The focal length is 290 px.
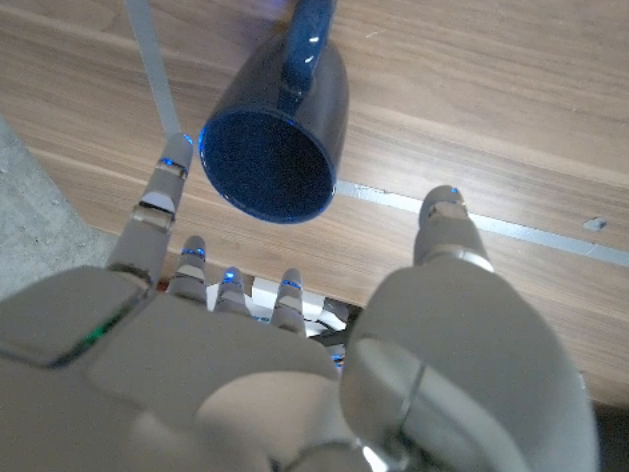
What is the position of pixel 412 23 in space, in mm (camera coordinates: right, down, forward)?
(63, -127, 199)

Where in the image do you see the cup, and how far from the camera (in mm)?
[276, 142], 249 mm

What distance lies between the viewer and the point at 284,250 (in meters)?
0.438

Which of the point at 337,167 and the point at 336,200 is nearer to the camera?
the point at 337,167

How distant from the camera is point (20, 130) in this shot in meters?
0.346

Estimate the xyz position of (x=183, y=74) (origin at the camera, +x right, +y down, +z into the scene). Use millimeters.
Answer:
(-114, -129, 252)

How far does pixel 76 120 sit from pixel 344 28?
0.305 m

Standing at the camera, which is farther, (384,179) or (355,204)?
(355,204)

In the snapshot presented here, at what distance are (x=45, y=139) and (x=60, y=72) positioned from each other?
0.403 feet

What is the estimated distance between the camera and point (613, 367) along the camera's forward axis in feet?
1.685

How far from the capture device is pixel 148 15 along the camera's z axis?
0.222 metres

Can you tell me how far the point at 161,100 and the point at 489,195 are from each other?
32.2 cm

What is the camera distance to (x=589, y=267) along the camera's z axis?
0.339 metres

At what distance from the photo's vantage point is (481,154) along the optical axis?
0.260 m

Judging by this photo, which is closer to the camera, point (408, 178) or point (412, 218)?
point (408, 178)

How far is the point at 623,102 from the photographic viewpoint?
214 mm

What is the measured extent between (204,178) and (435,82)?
25.7 cm

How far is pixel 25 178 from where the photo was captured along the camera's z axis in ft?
1.274
